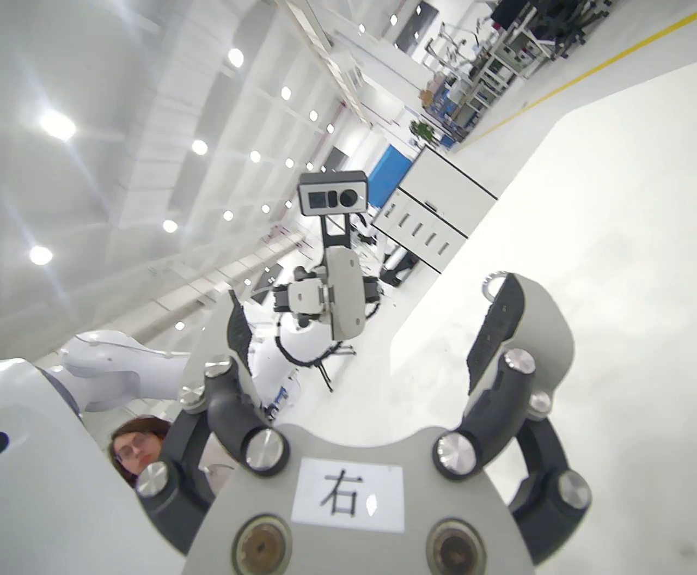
Query: Can you measure pixel 311,396 to pixel 429,360? Use cm.
Result: Around 391.2 cm.
Query: Quick one: depth of pixel 312,193? Use cm.
Result: Around 26.4 cm.
Query: Pixel 311,396 is how far from the camera? Use cm.
Result: Around 388.8 cm.
Query: I need the actual distance from pixel 263,100 to pixel 607,438, not the on-screen one. Use cm.
Result: Around 643.6 cm.
Query: Distance of pixel 106,361 from camera < 83 cm? Yes or no?
Result: Yes.
